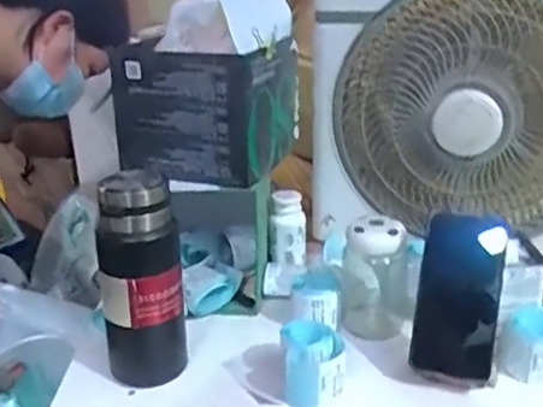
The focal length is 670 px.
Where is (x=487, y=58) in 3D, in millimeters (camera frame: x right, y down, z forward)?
(247, -167, 783)

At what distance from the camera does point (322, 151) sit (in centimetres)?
90.4

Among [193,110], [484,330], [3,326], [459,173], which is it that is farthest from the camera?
[3,326]

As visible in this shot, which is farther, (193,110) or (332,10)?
(332,10)

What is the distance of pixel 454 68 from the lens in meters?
0.787

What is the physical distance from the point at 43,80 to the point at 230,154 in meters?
0.318

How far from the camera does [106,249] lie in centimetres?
65.9

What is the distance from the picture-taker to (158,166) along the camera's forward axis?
760 mm

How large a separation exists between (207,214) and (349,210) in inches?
8.61

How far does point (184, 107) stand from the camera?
0.755 m

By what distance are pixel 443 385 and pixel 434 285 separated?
101mm

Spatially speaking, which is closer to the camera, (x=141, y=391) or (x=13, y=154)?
(x=141, y=391)

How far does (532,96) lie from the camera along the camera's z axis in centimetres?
78.8

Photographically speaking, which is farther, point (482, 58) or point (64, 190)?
point (64, 190)

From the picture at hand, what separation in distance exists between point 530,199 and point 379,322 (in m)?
0.267

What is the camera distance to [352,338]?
30.02 inches

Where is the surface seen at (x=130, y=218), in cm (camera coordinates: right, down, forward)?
(-13.2, 1.4, 62.6)

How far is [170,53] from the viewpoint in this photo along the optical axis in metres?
0.772

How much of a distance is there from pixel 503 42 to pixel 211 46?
1.109ft

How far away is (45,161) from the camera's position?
1.432m

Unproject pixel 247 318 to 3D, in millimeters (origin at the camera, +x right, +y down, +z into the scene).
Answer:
(-29, 139, 814)

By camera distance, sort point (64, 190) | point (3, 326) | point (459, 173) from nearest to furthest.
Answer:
point (459, 173), point (3, 326), point (64, 190)

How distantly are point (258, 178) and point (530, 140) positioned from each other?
33.4 cm
